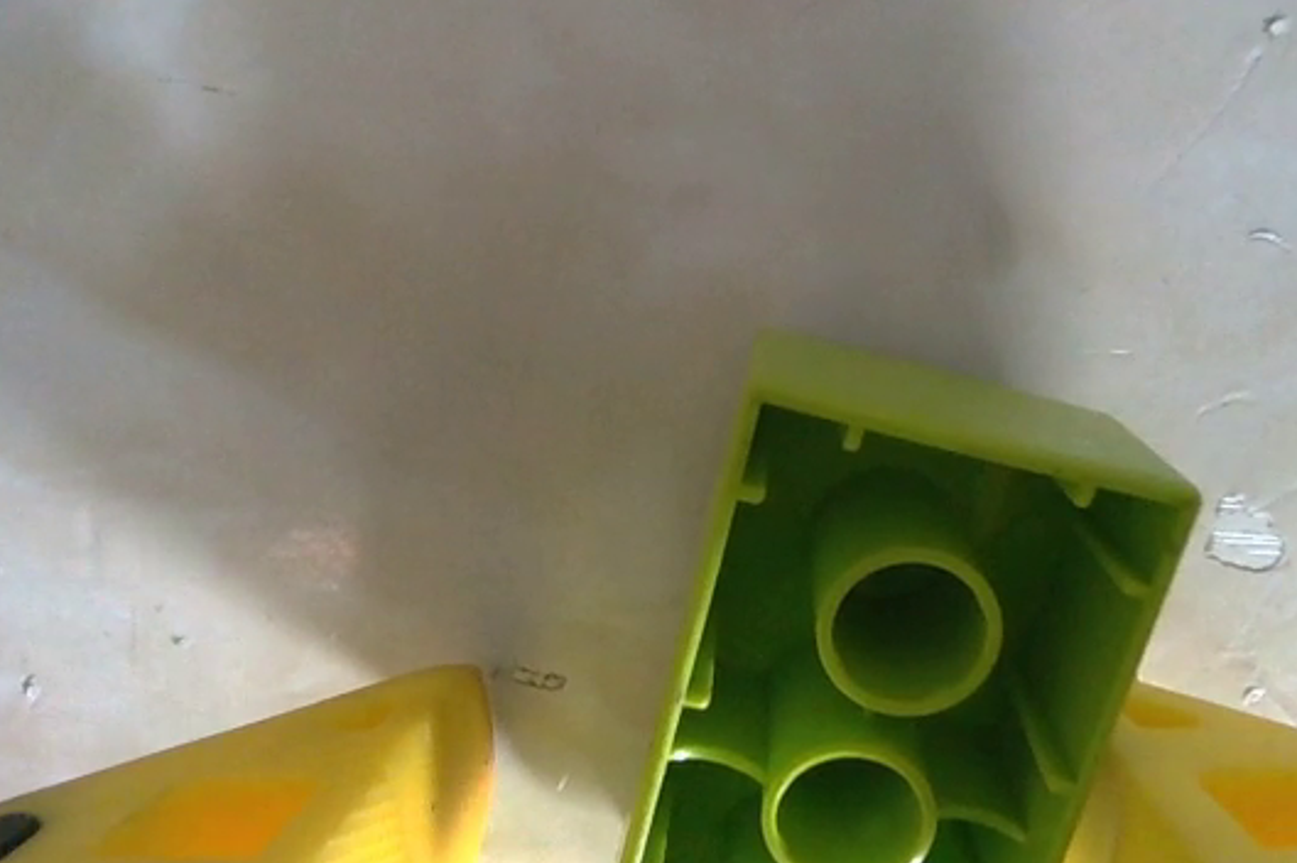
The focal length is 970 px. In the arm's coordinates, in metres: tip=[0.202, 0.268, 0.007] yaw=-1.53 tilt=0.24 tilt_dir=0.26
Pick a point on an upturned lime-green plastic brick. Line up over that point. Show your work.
Upturned lime-green plastic brick: at (913, 648)
Where the gripper would land: (759, 715)
Gap right in the picture ≈ 0.013 m
Gap up in the picture ≈ 0.014 m
Picture right, in the arm's axes = (cos(yaw), sin(yaw)) = (cos(-1.53), sin(-1.53)) = (0.041, -0.999)
Picture up, in the arm's axes = (-sin(yaw), cos(yaw)) = (0.999, 0.041)
Move = gap right · picture right + gap up · picture up = 0.013 · (0.041, -0.999) + 0.014 · (0.999, 0.041) = (0.015, -0.012) m
Target = tip + move = (0.202, 0.268) + (0.015, -0.012) = (0.217, 0.256) m
Length of the move = √(0.015² + (-0.012)²) = 0.019 m
Lined up before the move (within 0.02 m)? 0.019 < 0.02, so yes
